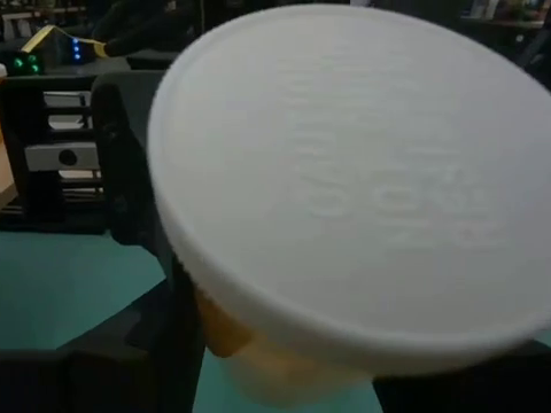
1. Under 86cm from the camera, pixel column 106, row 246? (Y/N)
Y
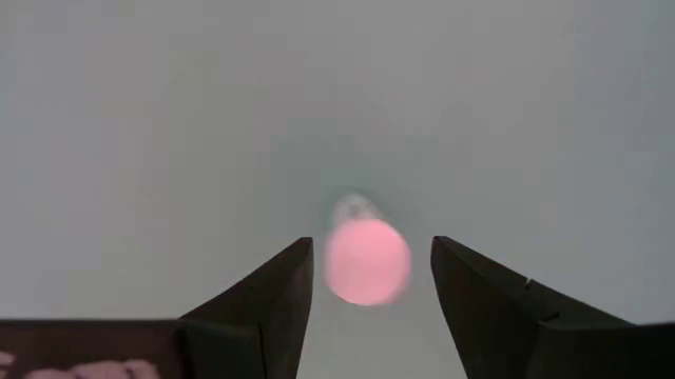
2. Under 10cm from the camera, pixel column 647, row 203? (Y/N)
N
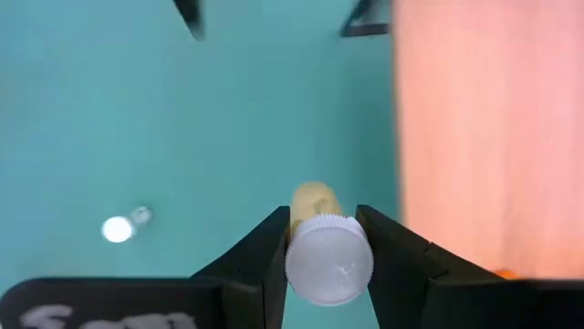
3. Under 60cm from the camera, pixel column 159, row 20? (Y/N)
Y
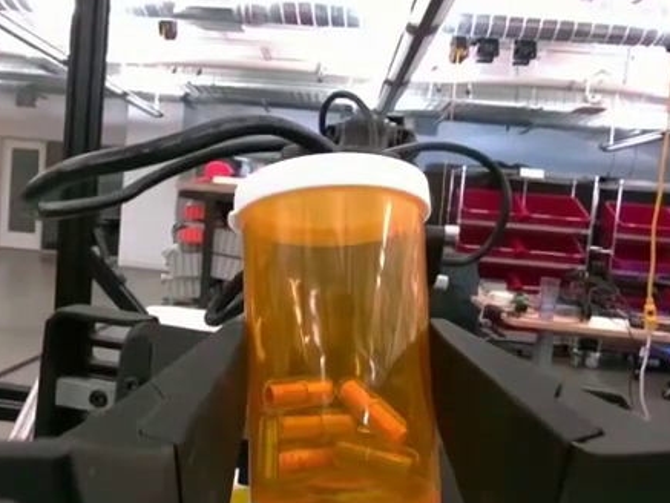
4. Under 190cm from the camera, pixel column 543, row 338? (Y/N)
N
